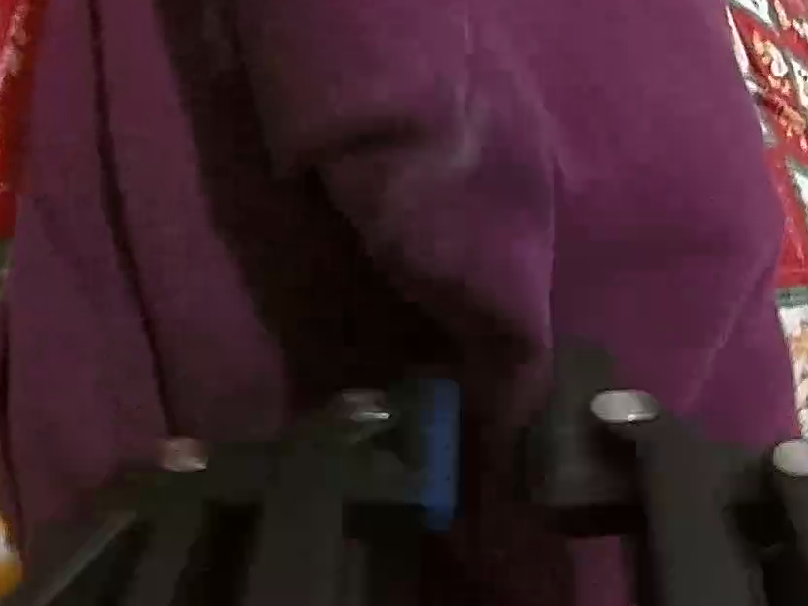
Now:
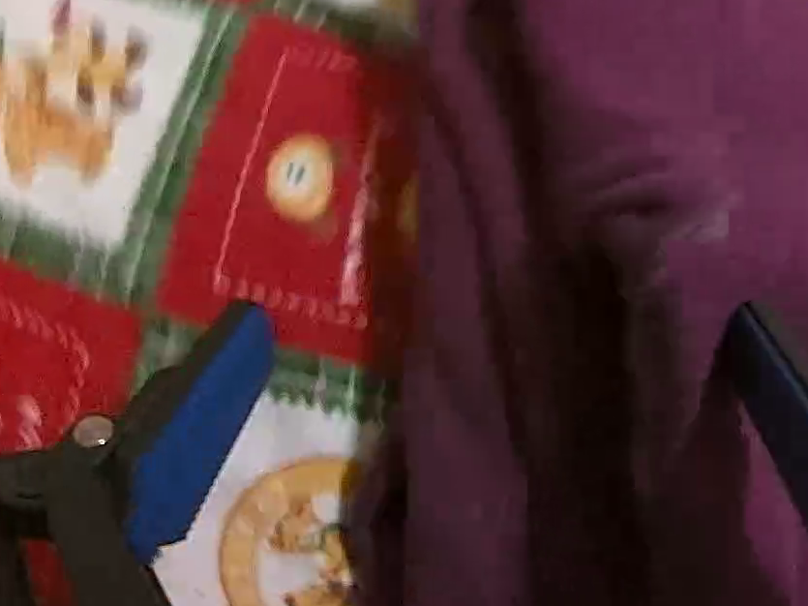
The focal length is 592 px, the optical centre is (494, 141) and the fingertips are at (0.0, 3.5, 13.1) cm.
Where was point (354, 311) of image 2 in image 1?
out of view
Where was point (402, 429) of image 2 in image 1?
[8, 295]
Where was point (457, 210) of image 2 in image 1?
[82, 52]
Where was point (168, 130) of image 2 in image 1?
out of view
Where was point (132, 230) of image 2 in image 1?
out of view
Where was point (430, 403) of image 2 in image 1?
[37, 266]
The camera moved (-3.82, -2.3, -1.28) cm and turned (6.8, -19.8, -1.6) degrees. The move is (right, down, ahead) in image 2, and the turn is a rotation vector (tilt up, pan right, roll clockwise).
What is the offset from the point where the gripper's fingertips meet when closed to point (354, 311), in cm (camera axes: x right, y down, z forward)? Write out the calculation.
Match in image 1: out of view, so can't triangulate
Depth ≈ 13.0 cm
Right of the camera ≈ -3.2 cm
Down from the camera ≈ 3.9 cm
Offset = (right, down, depth) - fingertips = (-3.2, 3.9, 13.0) - (0.0, 3.5, 13.1) = (-3.2, 0.4, -0.1) cm
Between the fingers? maybe
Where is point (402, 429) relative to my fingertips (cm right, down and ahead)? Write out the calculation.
Match in image 1: (8, 295)
Lens distortion: too large to triangulate
Depth ≈ 11.1 cm
Right of the camera ≈ -1.9 cm
Down from the camera ≈ 5.9 cm
Offset = (right, down, depth) - fingertips = (-1.9, 5.9, 11.1) - (0.0, 3.5, 13.1) = (-1.9, 2.4, -2.0) cm
Between the fingers? no
